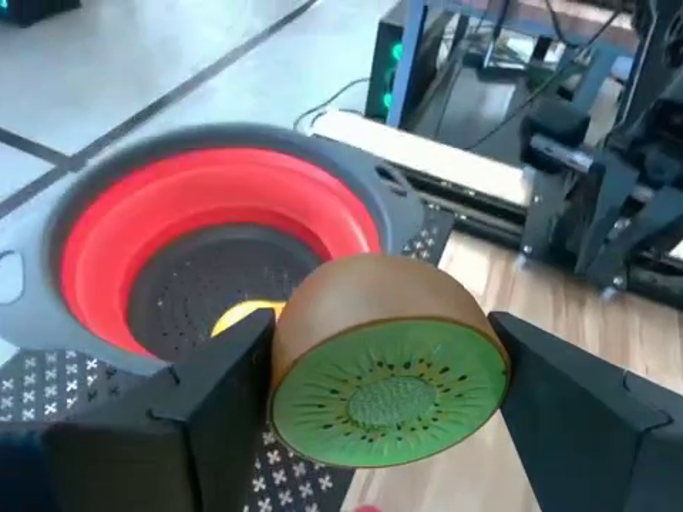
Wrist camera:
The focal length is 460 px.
The point at column 559, row 225 or the half kiwi at column 380, row 373: which one is farther away from the camera?
The point at column 559, row 225
Tell me how far into the scene the point at column 225, row 225 sits, measured from the camera. (in m)
0.332 metres
4 metres: is the point at column 261, row 51 farther than that from the camera? (yes/no)
No
distance from camera to the point at column 596, row 74 in m?
1.335 metres
Distance of the half kiwi at column 380, row 373 relative to the point at column 559, row 225 in m?
0.564 metres
